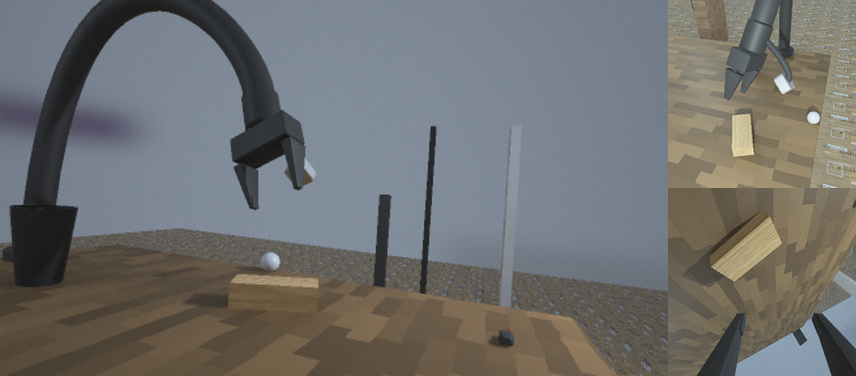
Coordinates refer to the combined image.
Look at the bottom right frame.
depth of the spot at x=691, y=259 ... 172 millimeters
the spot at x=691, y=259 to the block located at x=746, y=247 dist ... 96 millimeters
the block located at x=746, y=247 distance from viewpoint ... 157 millimeters
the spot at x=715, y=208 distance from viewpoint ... 138 millimeters
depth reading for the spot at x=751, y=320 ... 430 millimeters
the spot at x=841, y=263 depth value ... 398 millimeters
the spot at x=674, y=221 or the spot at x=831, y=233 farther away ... The spot at x=831, y=233
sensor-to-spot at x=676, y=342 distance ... 320 millimeters
